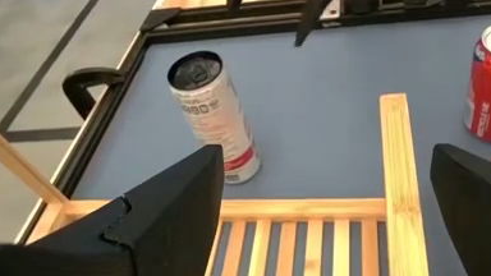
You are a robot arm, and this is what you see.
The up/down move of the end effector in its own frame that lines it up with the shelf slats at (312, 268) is 23.3 centimetres down.
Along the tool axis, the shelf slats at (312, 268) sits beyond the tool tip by 20.9 centimetres.
